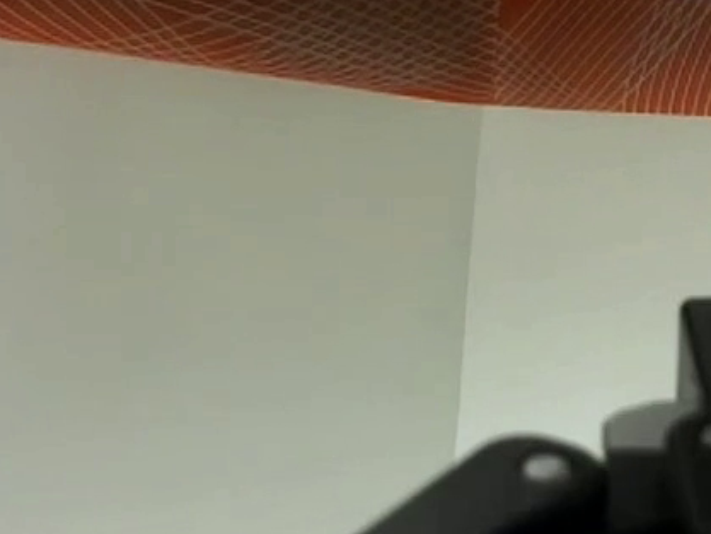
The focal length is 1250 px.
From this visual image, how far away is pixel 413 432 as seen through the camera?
5.417 ft

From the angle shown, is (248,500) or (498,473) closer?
(498,473)

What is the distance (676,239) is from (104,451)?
66.9cm

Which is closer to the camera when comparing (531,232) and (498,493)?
(498,493)

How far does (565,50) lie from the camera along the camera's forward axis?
4.296ft

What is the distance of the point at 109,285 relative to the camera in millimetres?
1304

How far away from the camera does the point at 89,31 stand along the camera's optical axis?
1.10 metres

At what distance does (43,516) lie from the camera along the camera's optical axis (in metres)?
1.30

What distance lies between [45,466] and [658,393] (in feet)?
2.24

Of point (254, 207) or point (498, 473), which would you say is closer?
point (498, 473)

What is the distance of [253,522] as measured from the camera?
4.869 feet

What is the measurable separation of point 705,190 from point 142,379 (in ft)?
2.14

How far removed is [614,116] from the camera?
1495 mm

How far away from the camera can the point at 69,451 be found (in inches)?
51.29

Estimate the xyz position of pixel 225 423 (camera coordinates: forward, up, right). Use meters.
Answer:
(1.432, -0.173, -0.138)

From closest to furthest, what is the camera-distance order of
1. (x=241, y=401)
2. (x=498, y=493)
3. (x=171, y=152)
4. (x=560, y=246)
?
(x=498, y=493)
(x=171, y=152)
(x=241, y=401)
(x=560, y=246)

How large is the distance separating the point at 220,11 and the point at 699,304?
1.02m

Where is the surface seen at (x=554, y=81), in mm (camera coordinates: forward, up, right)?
(1333, 201, 215)

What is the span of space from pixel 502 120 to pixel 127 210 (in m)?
0.55

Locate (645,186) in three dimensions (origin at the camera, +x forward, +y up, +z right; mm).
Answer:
(1468, 96, 347)

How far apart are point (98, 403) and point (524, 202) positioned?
1.960 ft

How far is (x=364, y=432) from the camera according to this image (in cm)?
158.5

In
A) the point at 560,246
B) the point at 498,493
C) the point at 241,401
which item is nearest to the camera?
the point at 498,493
